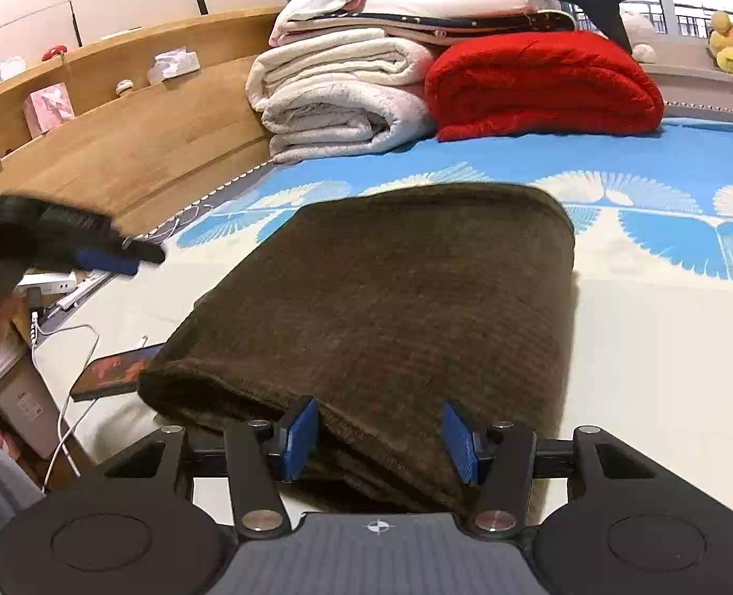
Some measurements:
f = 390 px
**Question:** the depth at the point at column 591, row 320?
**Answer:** 29.1 cm

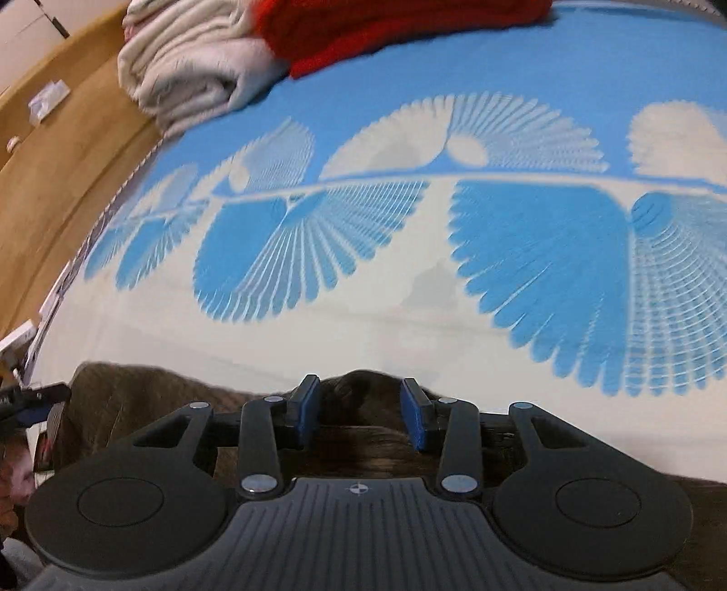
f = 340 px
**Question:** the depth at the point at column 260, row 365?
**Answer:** 23.1 cm

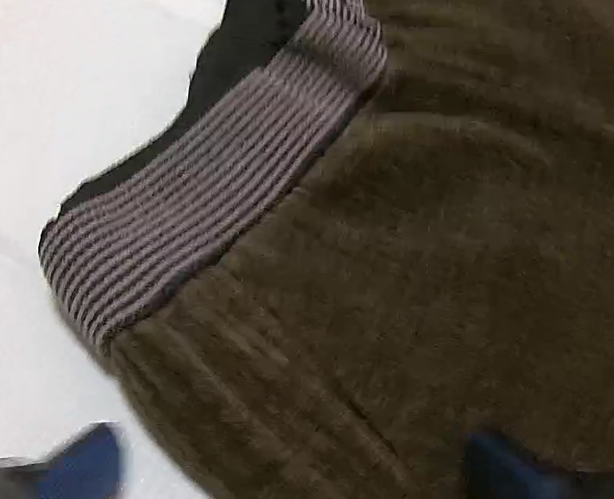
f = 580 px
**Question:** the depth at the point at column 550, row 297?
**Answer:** 18.4 cm

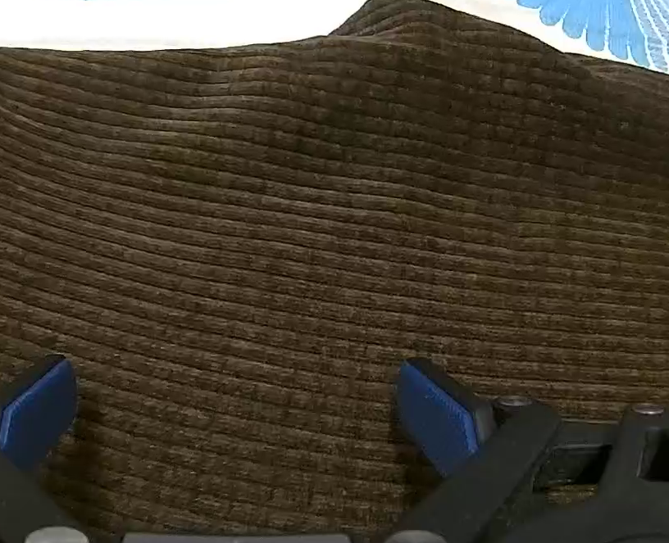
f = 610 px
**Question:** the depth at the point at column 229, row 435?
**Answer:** 17.6 cm

